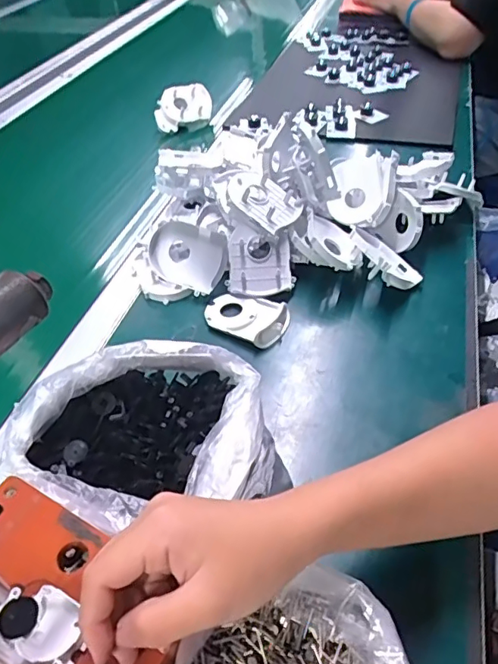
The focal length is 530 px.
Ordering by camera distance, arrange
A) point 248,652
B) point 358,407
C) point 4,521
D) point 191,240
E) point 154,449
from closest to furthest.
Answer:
1. point 248,652
2. point 4,521
3. point 154,449
4. point 358,407
5. point 191,240

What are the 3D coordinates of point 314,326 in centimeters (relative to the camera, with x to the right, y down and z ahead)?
(6.6, -0.6, 53.0)

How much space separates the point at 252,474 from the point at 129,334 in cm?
22.8

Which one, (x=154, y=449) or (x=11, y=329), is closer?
(x=11, y=329)

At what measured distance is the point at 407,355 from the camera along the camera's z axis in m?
0.492

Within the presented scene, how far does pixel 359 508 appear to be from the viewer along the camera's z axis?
29.2 centimetres

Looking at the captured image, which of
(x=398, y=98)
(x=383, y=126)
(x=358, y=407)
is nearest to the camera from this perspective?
(x=358, y=407)

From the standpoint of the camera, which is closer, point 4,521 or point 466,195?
point 4,521

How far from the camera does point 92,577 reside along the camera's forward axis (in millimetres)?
241

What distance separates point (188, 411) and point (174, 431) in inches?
0.89

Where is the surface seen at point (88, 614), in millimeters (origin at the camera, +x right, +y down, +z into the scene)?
(-73, 128, 241)

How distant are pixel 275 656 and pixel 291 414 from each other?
20.0 cm

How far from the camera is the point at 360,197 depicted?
0.602 m

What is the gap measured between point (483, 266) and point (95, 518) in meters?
0.793

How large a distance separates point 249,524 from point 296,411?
199 mm

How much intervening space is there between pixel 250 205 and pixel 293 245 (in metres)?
0.061

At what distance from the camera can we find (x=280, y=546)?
259 millimetres

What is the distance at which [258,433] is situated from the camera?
0.396 m

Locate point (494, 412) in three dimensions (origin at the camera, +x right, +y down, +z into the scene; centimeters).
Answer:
(16.6, 5.5, 35.8)

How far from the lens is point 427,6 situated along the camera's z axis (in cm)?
97.4

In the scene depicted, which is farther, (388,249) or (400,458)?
(388,249)

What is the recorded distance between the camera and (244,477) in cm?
36.3

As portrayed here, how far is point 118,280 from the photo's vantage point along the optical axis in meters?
0.608
